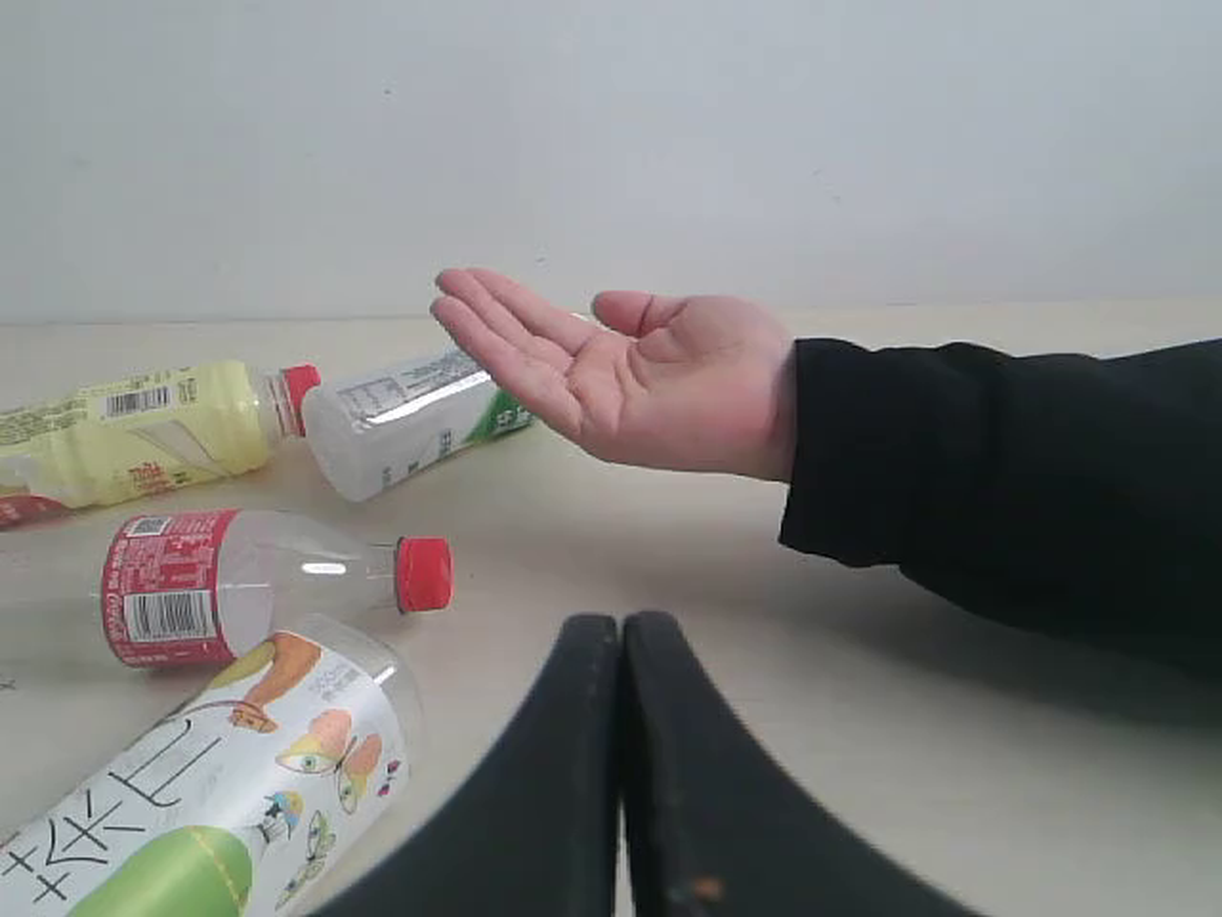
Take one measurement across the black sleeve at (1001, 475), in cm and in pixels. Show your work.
Physical size ≈ 9.0 cm
Edges: (1001, 617), (1002, 355)
Size in pixels = √((1002 − 1001)² + (617 − 355)²) = 262 px
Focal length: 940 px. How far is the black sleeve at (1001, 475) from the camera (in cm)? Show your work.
Depth = focal length × physical size ÷ size in pixels = 940 × 9.0 ÷ 262 = 32.3 cm
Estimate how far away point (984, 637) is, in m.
0.394
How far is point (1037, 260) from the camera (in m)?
0.656
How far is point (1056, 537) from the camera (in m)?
0.299
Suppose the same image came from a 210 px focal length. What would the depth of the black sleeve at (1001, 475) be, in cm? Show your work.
Depth = focal length × physical size ÷ size in pixels = 210 × 9.0 ÷ 262 = 7.2 cm
